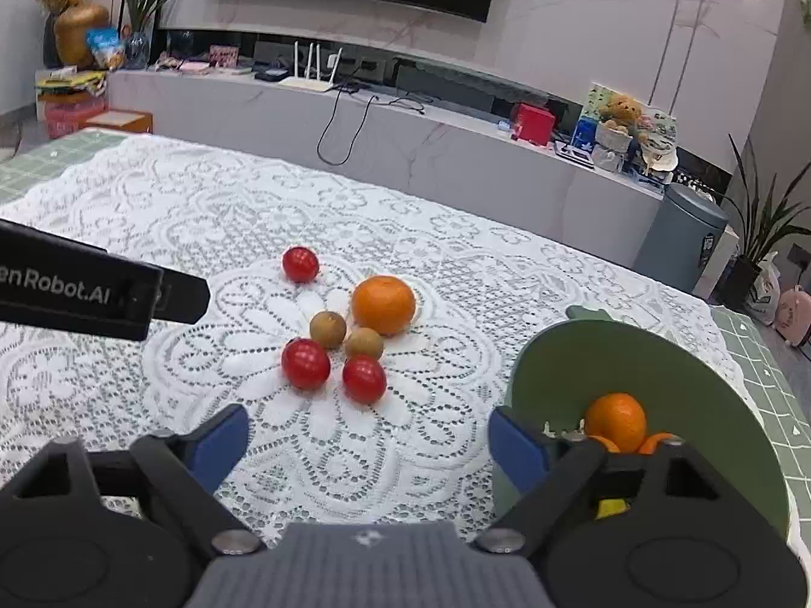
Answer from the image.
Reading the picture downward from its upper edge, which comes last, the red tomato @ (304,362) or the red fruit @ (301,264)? The red tomato
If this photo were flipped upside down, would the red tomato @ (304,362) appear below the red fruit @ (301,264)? No
